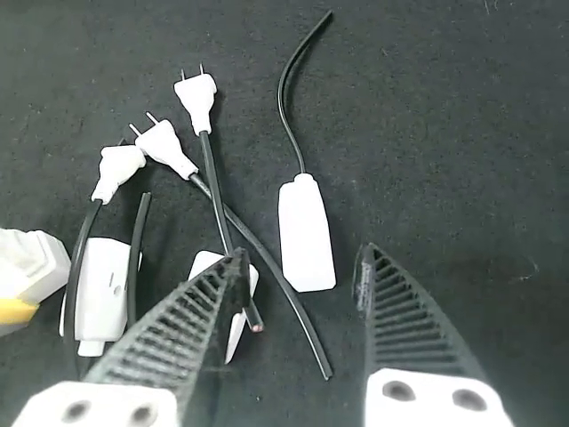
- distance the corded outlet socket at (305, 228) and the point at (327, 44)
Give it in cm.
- Straight line: 12.7 cm.
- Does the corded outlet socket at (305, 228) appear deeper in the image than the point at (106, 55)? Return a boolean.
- false
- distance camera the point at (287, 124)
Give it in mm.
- 227 mm or so.
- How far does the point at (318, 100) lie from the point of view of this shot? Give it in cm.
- I'd estimate 23.4 cm.
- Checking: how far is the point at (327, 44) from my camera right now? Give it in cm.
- 24.7 cm or so.
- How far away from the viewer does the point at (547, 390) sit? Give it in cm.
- Roughly 16.4 cm from the viewpoint.
